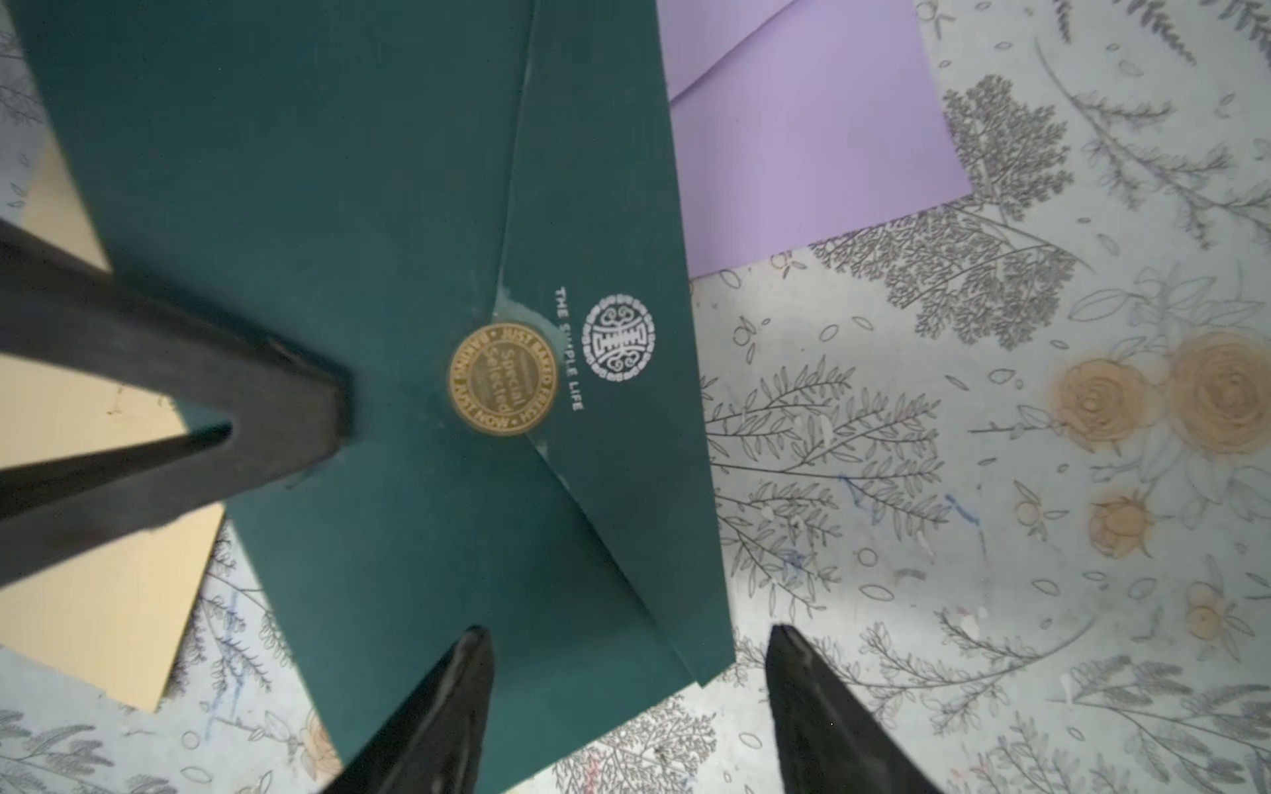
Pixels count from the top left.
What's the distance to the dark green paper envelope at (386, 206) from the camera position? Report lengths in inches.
Approximately 3.5 inches.
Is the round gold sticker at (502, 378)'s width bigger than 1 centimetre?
Yes.
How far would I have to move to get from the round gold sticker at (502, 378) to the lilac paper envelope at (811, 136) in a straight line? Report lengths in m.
Approximately 0.138 metres.
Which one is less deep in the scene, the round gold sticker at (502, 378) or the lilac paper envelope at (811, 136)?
The round gold sticker.
